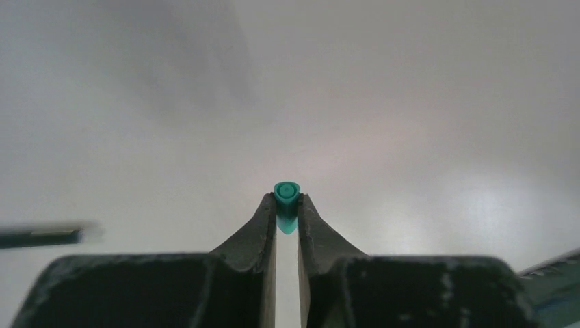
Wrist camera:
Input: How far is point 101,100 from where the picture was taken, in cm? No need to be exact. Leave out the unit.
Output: 17
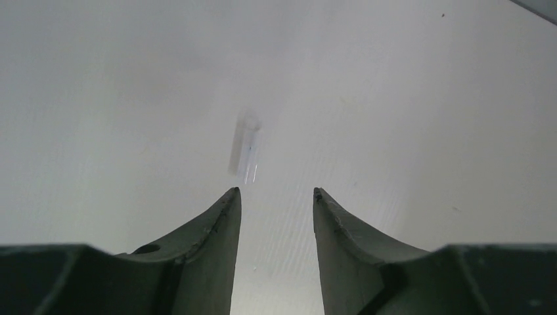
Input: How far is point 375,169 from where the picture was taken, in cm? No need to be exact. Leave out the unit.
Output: 24
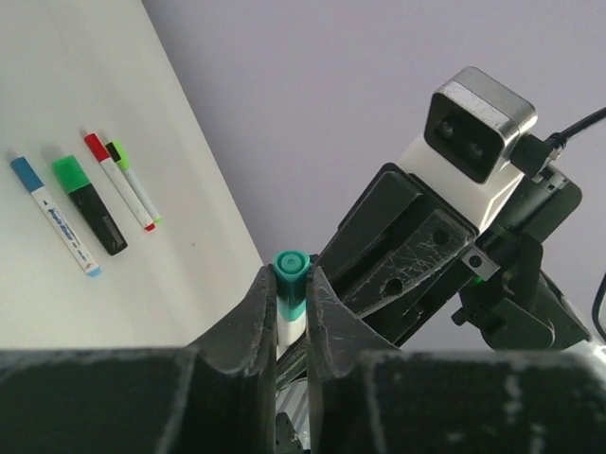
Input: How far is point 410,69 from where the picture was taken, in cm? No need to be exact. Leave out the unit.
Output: 63
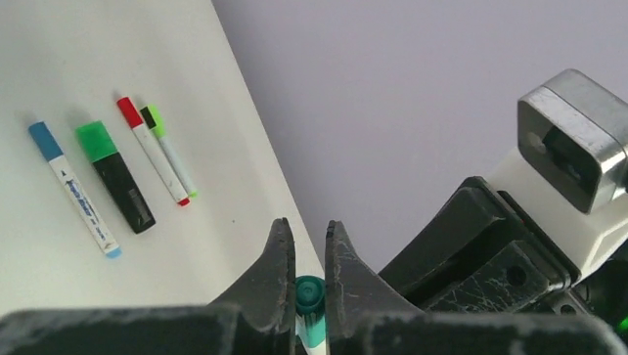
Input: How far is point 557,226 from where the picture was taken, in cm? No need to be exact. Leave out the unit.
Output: 18
